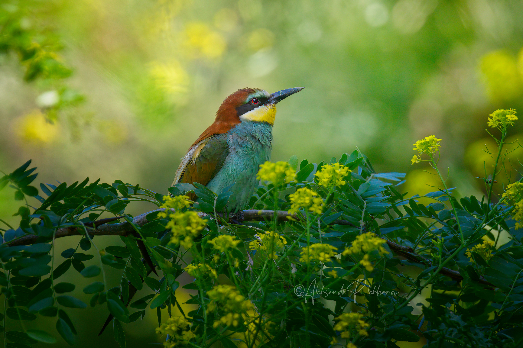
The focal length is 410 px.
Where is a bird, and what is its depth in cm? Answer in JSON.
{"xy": [234, 145], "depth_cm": 42.8}
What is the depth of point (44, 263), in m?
0.207
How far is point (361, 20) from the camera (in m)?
0.598
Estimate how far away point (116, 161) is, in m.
0.592
